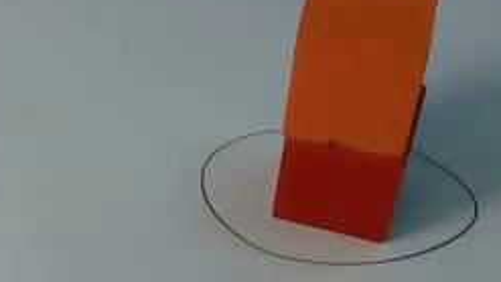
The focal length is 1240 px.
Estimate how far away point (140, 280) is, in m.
0.521
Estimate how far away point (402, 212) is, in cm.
54.8
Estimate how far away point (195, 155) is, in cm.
57.4
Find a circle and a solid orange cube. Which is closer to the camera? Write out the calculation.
Circle: at (439, 207), depth ≈ 55.0 cm
Solid orange cube: at (358, 90), depth ≈ 48.0 cm
Comparison: 48.0 < 55.0
Answer: solid orange cube
